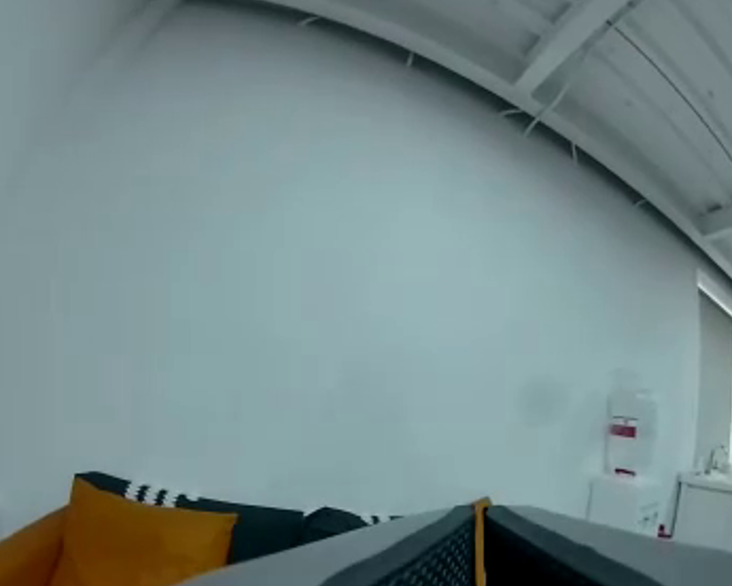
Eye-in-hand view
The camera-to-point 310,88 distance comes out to 4 feet.
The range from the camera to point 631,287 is 5 feet.
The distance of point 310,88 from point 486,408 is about 5 feet.
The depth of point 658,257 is 5 feet.
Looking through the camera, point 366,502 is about 3 feet away.
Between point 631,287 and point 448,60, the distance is 5 feet.
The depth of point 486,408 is 4 feet.
